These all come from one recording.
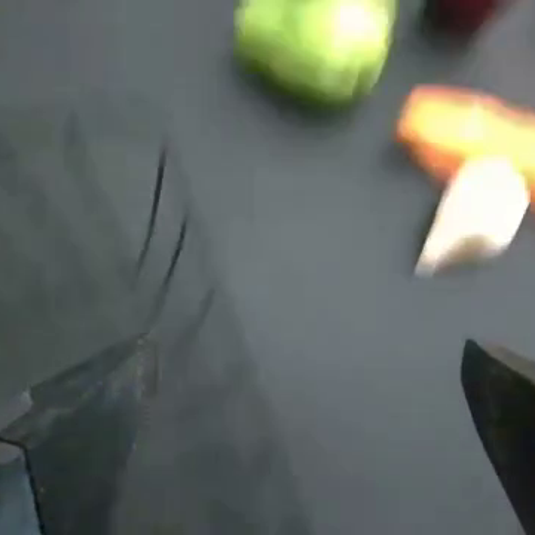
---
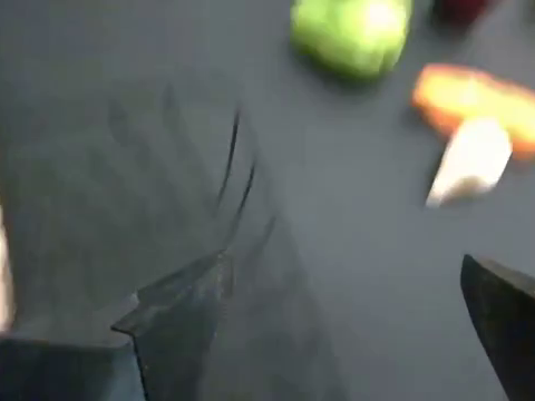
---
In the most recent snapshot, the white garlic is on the right.
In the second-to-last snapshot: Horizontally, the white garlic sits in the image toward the right.
